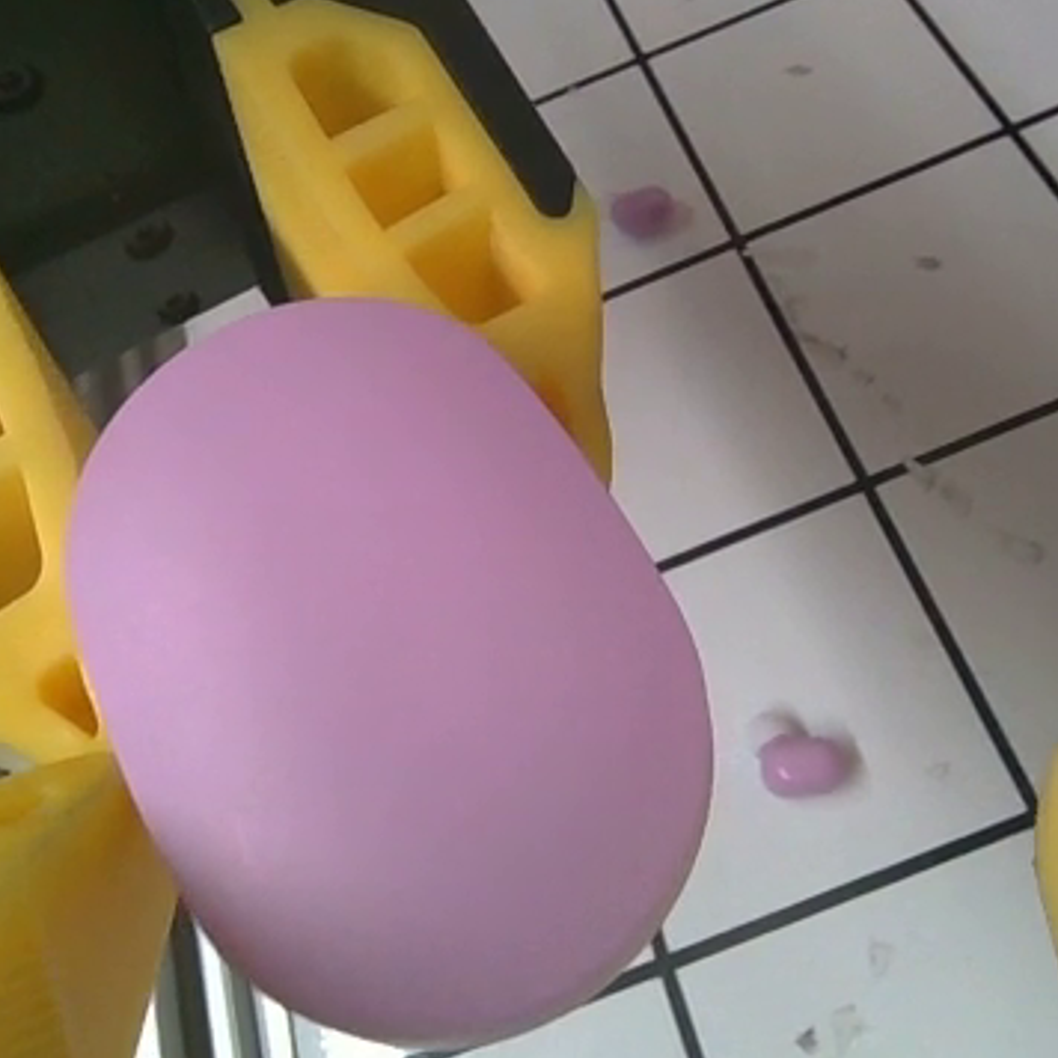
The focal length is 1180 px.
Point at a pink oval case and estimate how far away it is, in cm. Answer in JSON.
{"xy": [393, 673], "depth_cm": 7.9}
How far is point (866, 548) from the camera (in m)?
0.334
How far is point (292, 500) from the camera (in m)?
0.086
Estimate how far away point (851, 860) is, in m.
0.293
